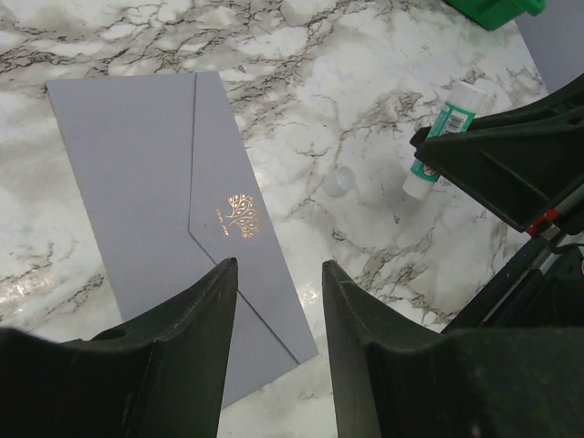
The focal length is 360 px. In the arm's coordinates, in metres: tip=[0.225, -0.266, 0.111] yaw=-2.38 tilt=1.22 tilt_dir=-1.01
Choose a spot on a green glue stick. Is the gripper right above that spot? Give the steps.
Green glue stick: at (465, 99)
Going straight down, the gripper lands at: (213, 290)
Error right in the picture ≈ 0.107 m
Error up in the picture ≈ 0.102 m
Picture right, in the arm's axes = (cos(yaw), sin(yaw)) = (cos(-2.38), sin(-2.38)) = (-0.724, -0.690)
Picture up, in the arm's axes = (-sin(yaw), cos(yaw)) = (0.690, -0.724)
Move = error right * picture right + error up * picture up = 0.107 * (-0.724, -0.690) + 0.102 * (0.690, -0.724) = (-0.007, -0.148) m
Target = tip + move = (0.225, -0.266) + (-0.007, -0.148) = (0.218, -0.414) m
Distance to move = sqrt((-0.007)^2 + (-0.148)^2) = 0.148 m
Lined up (within 0.02 m)? 0.148 >= 0.02, so no
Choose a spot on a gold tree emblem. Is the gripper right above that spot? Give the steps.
Gold tree emblem: at (244, 214)
Going straight down, the gripper lands at: (213, 290)
Error right in the picture ≈ 0.019 m
Error up in the picture ≈ 0.053 m
Picture right, in the arm's axes = (cos(yaw), sin(yaw)) = (cos(-2.38), sin(-2.38)) = (-0.724, -0.690)
Picture up, in the arm's axes = (-sin(yaw), cos(yaw)) = (0.690, -0.724)
Move = error right * picture right + error up * picture up = 0.019 * (-0.724, -0.690) + 0.053 * (0.690, -0.724) = (0.023, -0.051) m
Target = tip + move = (0.225, -0.266) + (0.023, -0.051) = (0.248, -0.317) m
Distance to move = sqrt(0.023^2 + (-0.051)^2) = 0.056 m
Lined up (within 0.02 m)? 0.056 >= 0.02, so no
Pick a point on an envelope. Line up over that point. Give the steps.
Envelope: at (162, 169)
Going straight down, the gripper lands at: (213, 290)
Error right in the picture ≈ -0.039 m
Error up in the picture ≈ 0.075 m
Picture right, in the arm's axes = (cos(yaw), sin(yaw)) = (cos(-2.38), sin(-2.38)) = (-0.724, -0.690)
Picture up, in the arm's axes = (-sin(yaw), cos(yaw)) = (0.690, -0.724)
Move = error right * picture right + error up * picture up = -0.039 * (-0.724, -0.690) + 0.075 * (0.690, -0.724) = (0.080, -0.027) m
Target = tip + move = (0.225, -0.266) + (0.080, -0.027) = (0.305, -0.293) m
Distance to move = sqrt(0.080^2 + (-0.027)^2) = 0.084 m
Lined up already (within 0.02 m)? 0.084 >= 0.02, so no
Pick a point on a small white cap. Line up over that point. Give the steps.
Small white cap: at (416, 186)
Going straight down, the gripper lands at: (213, 290)
Error right in the picture ≈ 0.110 m
Error up in the picture ≈ 0.066 m
Picture right, in the arm's axes = (cos(yaw), sin(yaw)) = (cos(-2.38), sin(-2.38)) = (-0.724, -0.690)
Picture up, in the arm's axes = (-sin(yaw), cos(yaw)) = (0.690, -0.724)
Move = error right * picture right + error up * picture up = 0.110 * (-0.724, -0.690) + 0.066 * (0.690, -0.724) = (-0.034, -0.124) m
Target = tip + move = (0.225, -0.266) + (-0.034, -0.124) = (0.191, -0.390) m
Distance to move = sqrt((-0.034)^2 + (-0.124)^2) = 0.129 m
Lined up already (within 0.02 m)? 0.129 >= 0.02, so no
